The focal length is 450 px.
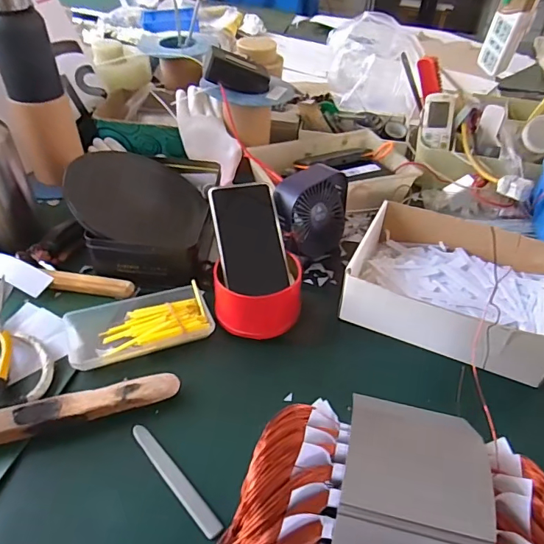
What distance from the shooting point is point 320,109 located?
87.5cm

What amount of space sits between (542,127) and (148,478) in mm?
727

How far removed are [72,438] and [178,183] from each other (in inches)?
15.81

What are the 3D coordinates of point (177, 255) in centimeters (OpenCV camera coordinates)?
(-11.5, -1.9, 56.1)

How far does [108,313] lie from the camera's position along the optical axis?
536 millimetres

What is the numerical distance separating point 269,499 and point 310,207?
43.7cm

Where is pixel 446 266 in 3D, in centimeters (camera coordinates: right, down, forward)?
(22.4, -0.6, 57.0)

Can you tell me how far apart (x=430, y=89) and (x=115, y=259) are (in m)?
0.584

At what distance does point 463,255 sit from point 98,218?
0.471m

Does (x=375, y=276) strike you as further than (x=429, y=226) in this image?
No

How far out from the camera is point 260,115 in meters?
0.795

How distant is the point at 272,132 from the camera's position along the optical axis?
85.1 centimetres

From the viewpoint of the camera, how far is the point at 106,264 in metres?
0.575

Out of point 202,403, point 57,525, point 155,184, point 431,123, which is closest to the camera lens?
point 57,525

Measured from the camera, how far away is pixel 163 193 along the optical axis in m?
0.670

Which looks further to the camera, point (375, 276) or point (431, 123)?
point (431, 123)

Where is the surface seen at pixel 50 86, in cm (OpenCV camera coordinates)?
(-32.5, -27.3, 69.5)

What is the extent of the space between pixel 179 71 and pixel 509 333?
780 millimetres

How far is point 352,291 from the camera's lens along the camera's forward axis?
0.511m

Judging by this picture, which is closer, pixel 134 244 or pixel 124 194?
pixel 134 244

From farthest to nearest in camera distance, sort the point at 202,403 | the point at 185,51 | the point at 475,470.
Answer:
the point at 185,51 → the point at 202,403 → the point at 475,470

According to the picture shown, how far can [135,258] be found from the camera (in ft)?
1.852

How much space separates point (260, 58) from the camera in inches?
39.03
